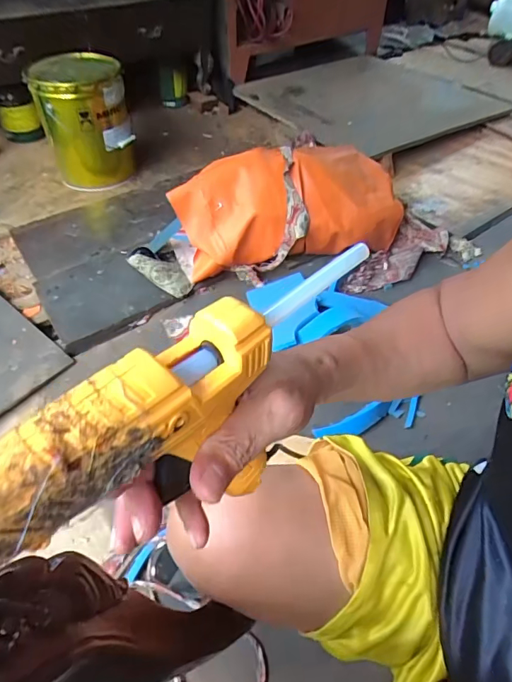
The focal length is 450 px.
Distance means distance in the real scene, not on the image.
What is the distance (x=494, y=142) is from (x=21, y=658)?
2.120m

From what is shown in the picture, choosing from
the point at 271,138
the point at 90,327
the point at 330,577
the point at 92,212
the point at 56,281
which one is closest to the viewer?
the point at 330,577

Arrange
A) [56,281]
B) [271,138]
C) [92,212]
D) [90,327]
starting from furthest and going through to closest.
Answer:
[271,138], [92,212], [56,281], [90,327]

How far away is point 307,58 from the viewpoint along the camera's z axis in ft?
7.473

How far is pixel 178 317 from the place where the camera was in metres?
1.112

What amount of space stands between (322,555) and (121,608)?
0.153 m

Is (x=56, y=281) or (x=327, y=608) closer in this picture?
(x=327, y=608)

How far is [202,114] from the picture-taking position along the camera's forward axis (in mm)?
2010

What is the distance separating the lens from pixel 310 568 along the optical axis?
35.3 cm

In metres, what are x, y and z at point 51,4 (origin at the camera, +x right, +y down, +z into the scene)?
(-0.937, -1.542, 2.065)

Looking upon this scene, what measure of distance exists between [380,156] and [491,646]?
1.512 metres

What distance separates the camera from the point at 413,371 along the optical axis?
370 mm

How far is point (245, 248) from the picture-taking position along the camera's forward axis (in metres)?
1.112

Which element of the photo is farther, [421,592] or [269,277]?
[269,277]

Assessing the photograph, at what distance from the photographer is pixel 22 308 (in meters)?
1.203

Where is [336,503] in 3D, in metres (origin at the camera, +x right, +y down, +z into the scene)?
(0.067, 0.136, 0.376)

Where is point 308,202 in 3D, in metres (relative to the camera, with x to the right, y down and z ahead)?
(0.125, -0.329, 1.067)

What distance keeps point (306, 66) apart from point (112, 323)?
189.1 cm

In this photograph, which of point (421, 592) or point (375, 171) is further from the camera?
point (375, 171)

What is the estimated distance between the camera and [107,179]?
170.1 cm

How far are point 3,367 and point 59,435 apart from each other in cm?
101.8

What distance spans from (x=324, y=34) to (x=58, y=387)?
2.259m

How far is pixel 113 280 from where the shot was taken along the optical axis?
1.212 meters
